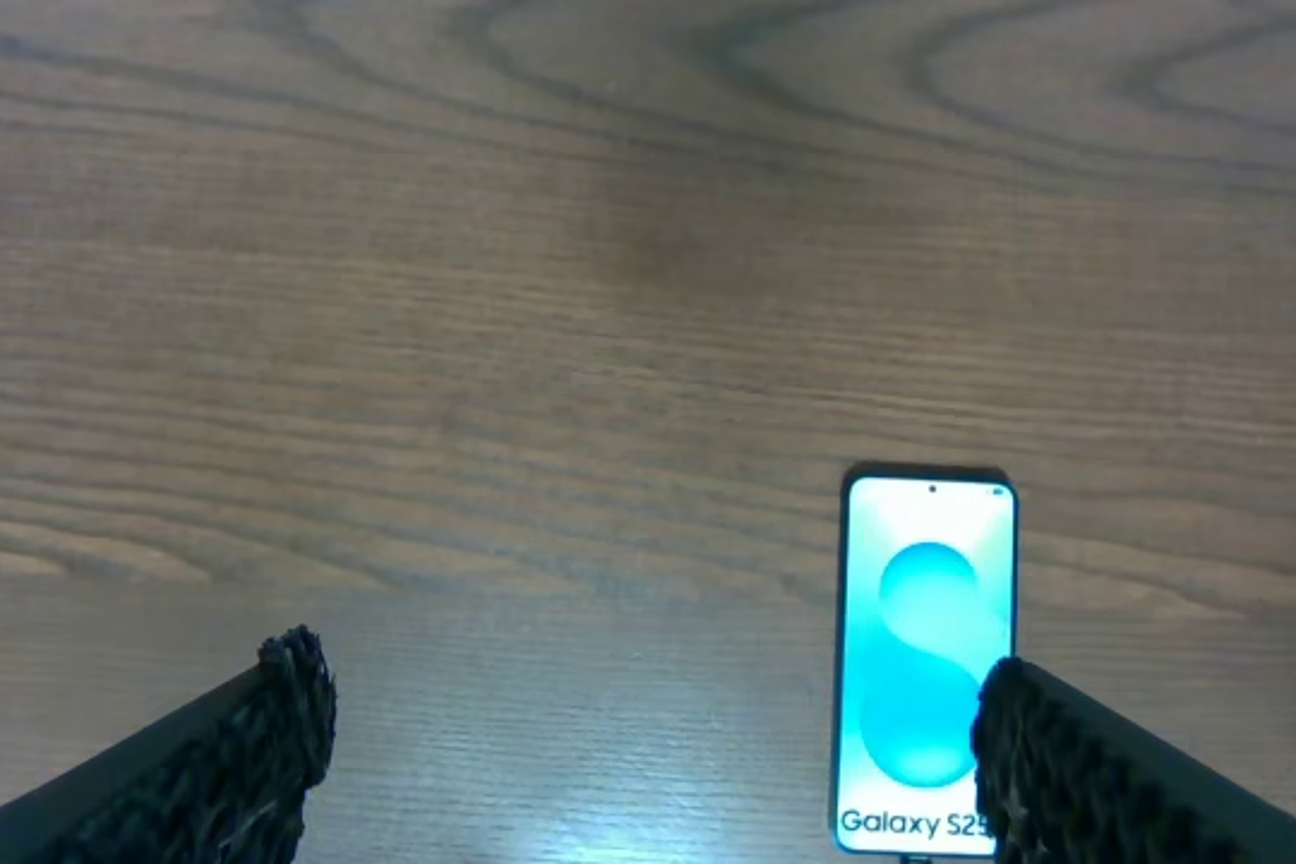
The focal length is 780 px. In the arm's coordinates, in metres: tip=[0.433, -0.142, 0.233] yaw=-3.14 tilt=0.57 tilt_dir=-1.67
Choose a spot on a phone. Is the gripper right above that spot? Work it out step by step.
Phone: pixel (927, 514)
Where the gripper would land: (612, 576)
Offset right in the picture ≈ 0.132 m
Offset up in the picture ≈ 0.028 m
Picture right, in the arm's axes = (cos(yaw), sin(yaw)) = (cos(-3.14), sin(-3.14)) = (-1.000, -0.002)
Picture up, in the arm's axes = (-sin(yaw), cos(yaw)) = (0.002, -1.000)
Move = offset right × picture right + offset up × picture up = 0.132 × (-1.000, -0.002) + 0.028 × (0.002, -1.000) = (-0.132, -0.028) m
Target = tip + move = (0.433, -0.142) + (-0.132, -0.028) = (0.301, -0.170) m
Length of the move = √((-0.132)² + (-0.028)²) = 0.135 m
Lined up (within 0.02 m)? 0.135 ≥ 0.02, so no
